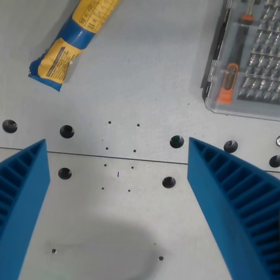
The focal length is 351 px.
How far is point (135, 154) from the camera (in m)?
0.47
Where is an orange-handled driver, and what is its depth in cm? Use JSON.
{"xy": [228, 81], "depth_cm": 40.5}
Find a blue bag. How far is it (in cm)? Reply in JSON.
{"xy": [72, 43], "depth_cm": 36.7}
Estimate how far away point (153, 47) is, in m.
0.40
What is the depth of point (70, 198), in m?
0.49
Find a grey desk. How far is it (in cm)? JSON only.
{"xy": [125, 87], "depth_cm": 42.5}
